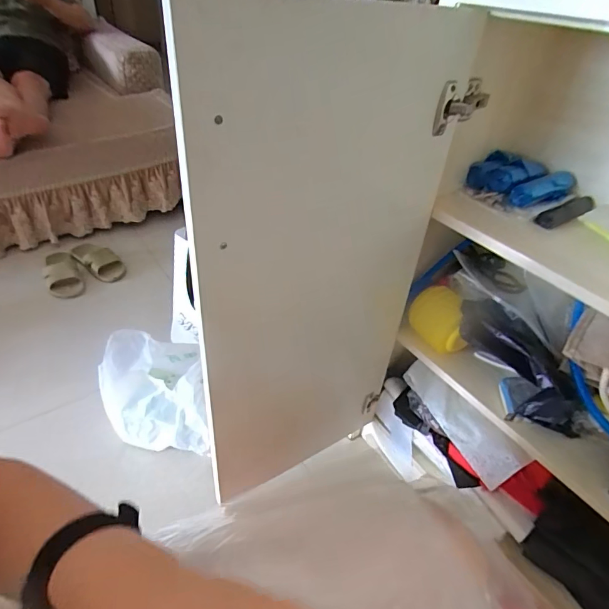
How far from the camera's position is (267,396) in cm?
67.4

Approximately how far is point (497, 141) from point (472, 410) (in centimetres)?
45.6

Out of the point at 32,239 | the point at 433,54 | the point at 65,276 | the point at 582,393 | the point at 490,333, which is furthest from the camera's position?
the point at 32,239

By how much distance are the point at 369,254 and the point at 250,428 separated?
0.355 meters

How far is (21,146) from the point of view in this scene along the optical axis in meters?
1.438

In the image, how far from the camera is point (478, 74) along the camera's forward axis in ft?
1.708

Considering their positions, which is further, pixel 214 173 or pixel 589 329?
pixel 589 329

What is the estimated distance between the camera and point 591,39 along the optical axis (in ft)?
1.781

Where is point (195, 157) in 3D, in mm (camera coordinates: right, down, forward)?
(-112, -152, 418)

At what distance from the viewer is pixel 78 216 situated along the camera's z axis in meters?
1.681

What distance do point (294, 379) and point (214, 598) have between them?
18.06 inches

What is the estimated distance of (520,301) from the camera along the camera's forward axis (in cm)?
64.2

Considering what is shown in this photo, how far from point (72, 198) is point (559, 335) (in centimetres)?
169.7

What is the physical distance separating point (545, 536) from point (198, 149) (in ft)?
2.561

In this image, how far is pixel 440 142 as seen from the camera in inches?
20.45

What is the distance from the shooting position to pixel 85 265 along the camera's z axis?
148.8 cm

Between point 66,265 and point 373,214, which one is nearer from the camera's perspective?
point 373,214

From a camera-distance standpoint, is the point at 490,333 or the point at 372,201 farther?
the point at 490,333

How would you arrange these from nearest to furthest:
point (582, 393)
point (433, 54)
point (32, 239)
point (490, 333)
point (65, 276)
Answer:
point (433, 54), point (582, 393), point (490, 333), point (65, 276), point (32, 239)

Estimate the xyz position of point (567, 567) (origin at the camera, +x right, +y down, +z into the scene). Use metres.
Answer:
(0.419, 0.418, 0.672)

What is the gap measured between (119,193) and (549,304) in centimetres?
166.8

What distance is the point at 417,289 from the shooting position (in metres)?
0.722

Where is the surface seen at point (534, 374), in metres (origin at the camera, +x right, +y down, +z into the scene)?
(0.350, 0.106, 0.626)
